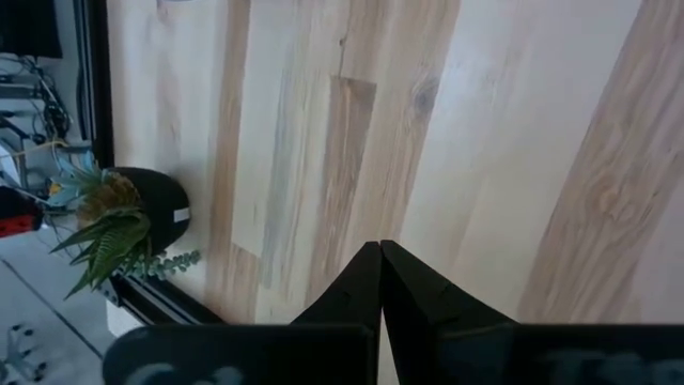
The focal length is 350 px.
How far should the hand move laterally to line up with the small potted plant seen at (129,199)? [inches] Use signs: + is left.
Answer: +8.4
